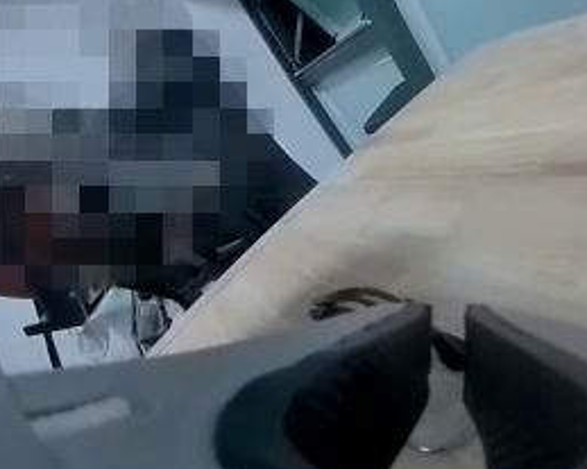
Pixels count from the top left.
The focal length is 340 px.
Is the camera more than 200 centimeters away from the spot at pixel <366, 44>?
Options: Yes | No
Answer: No
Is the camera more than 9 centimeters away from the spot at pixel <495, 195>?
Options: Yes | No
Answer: Yes
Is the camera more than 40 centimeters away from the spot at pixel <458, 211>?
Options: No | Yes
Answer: No
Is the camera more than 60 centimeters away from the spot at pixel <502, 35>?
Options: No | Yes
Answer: Yes
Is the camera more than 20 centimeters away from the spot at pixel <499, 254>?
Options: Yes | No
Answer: No
